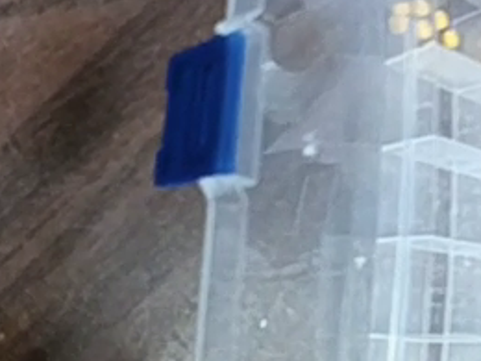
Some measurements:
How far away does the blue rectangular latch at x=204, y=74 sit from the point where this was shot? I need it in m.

The distance from the camera to the blue rectangular latch at x=204, y=74 is 0.106 meters.

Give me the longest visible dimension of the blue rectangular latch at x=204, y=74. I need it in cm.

The length of the blue rectangular latch at x=204, y=74 is about 2.5 centimeters.

